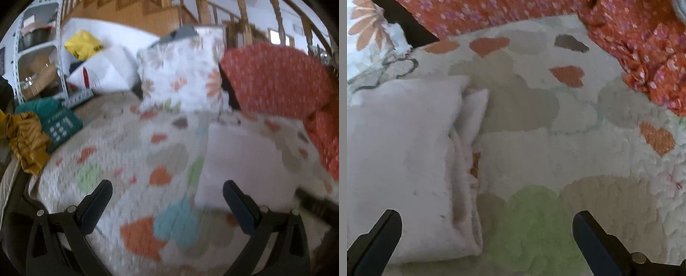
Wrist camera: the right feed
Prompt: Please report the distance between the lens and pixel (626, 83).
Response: about 12.6 in

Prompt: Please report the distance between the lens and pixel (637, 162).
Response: about 8.8 in

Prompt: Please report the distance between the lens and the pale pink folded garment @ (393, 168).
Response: about 7.3 in

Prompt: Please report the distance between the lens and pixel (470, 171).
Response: about 9.1 in

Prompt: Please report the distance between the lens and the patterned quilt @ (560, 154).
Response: about 9.5 in

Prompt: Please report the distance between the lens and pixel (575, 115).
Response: about 11.0 in

